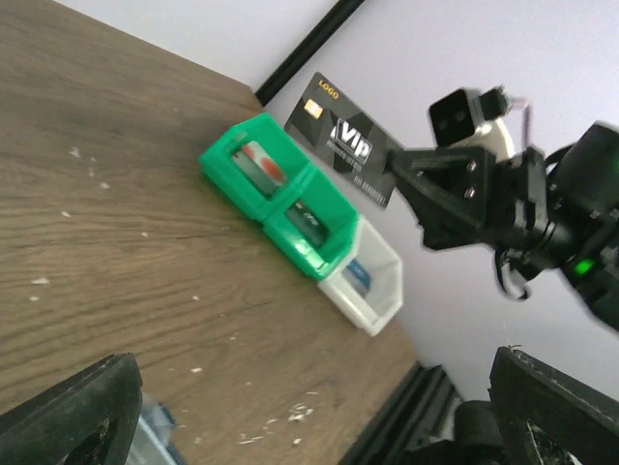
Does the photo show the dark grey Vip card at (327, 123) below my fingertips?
No.
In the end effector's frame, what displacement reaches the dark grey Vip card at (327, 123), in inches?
Estimate: 0.3 inches right, 1.4 inches up and 6.6 inches forward.
